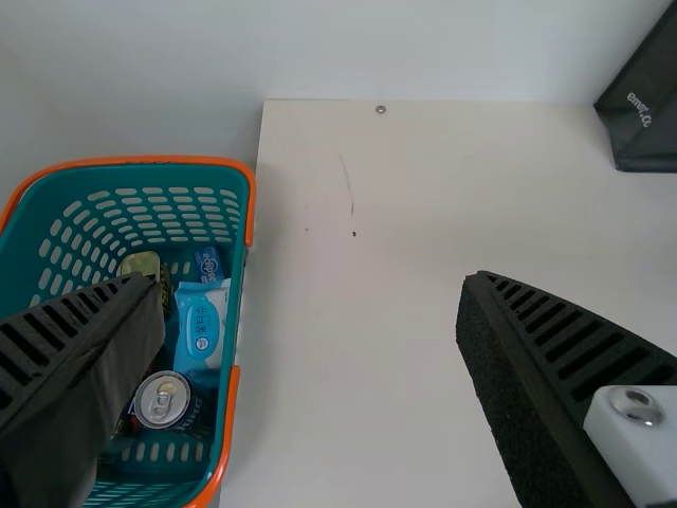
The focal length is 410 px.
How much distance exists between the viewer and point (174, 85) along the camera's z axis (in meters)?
0.567

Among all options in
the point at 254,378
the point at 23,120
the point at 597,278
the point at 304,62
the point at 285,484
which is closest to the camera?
the point at 285,484

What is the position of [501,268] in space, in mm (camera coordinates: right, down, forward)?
(192, 24, 483)

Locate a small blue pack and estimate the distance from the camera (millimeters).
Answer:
[208,264], 608 millimeters

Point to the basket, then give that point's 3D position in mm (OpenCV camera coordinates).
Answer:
[235,307], at (-99, 58, 396)

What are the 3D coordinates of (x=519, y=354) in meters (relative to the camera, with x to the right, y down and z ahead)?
(0.037, 0.022, 0.083)

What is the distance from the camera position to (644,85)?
0.505 m

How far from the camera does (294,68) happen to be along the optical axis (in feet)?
1.796

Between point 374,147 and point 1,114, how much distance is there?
518 millimetres

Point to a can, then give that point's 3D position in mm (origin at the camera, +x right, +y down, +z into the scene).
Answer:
(162, 399), at (-172, 148, 400)

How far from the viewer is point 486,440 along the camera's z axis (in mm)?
399

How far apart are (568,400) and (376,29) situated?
0.520 m

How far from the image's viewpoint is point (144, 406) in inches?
15.61

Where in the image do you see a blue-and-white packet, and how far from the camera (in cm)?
(202,326), 53.2 cm

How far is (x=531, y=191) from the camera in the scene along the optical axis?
532 mm

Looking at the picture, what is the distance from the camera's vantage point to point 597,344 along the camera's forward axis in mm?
79

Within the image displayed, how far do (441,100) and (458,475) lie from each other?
0.482 metres

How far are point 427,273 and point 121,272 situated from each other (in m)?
0.421

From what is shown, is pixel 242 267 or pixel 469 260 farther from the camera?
pixel 469 260

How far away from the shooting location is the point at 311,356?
43.5 centimetres

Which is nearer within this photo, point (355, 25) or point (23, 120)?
point (355, 25)
